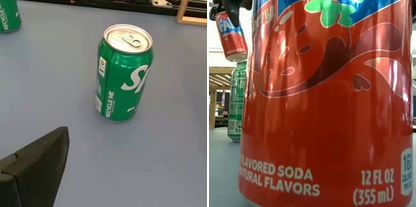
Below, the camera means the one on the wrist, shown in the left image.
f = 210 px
Question: I'd like to know the width of the upright green can located at x=123, y=71. Use cm. Use a full sentence.
Answer: For the upright green can located at x=123, y=71, the width is 6.0 cm.

Question: I'd like the real length of the upright green can located at x=123, y=71, please. Use cm. Use a full sentence.
Answer: Physically, the upright green can located at x=123, y=71 is about 12.7 cm in length.

Question: How far from the camera would you say the upright green can located at x=123, y=71 is, in cm? Use a full sentence.
Answer: Along the camera's viewing axis, the upright green can located at x=123, y=71 is 22.7 cm out.

